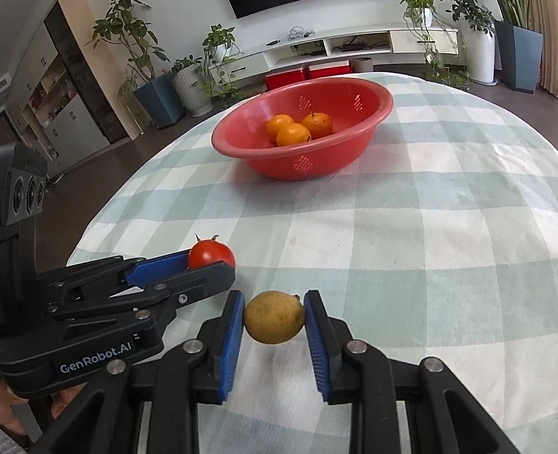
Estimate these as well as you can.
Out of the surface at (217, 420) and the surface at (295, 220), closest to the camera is the surface at (217, 420).
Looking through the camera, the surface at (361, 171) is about 0.234 m away.
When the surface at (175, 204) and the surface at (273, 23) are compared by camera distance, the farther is the surface at (273, 23).
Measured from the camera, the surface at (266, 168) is 0.230 m away.
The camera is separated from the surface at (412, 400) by 0.063 m.
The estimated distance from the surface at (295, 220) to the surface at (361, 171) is 0.082 m.
